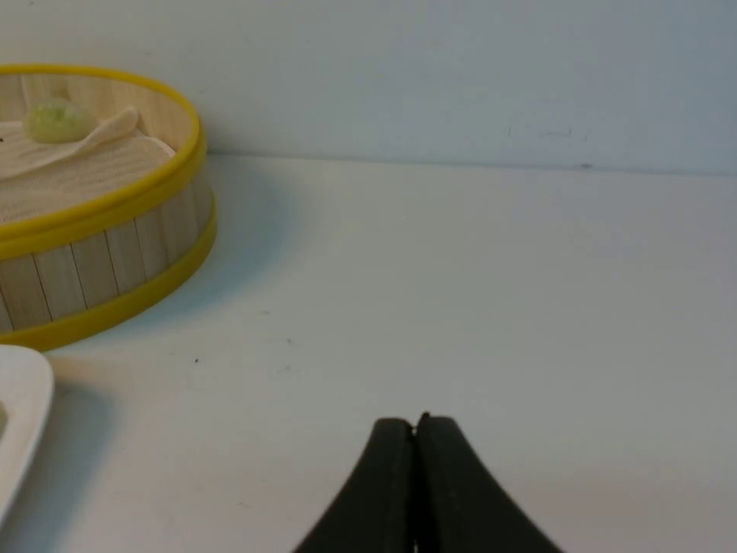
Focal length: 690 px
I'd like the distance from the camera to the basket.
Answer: 35.0 cm.
